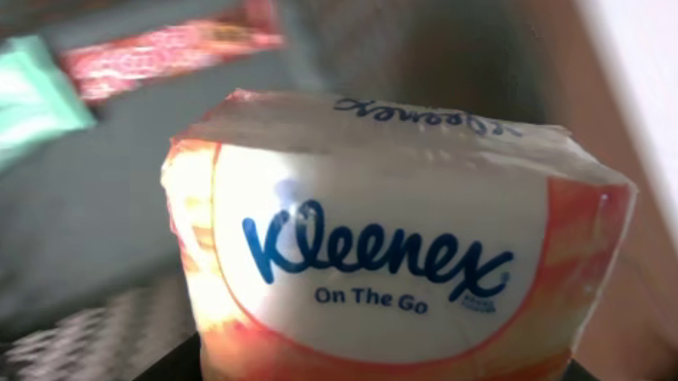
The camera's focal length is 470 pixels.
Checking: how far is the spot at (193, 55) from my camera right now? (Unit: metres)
The spot at (193, 55) sits about 0.420 m away.

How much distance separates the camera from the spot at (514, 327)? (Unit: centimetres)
About 6.2 cm.

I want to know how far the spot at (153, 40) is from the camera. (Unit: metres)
Roughly 0.414 m.

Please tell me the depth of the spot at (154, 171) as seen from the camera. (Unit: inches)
I'd say 16.6 in.

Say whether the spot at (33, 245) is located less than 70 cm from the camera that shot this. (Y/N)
Y.

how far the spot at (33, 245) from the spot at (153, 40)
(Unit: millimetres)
Roughly 199 mm.

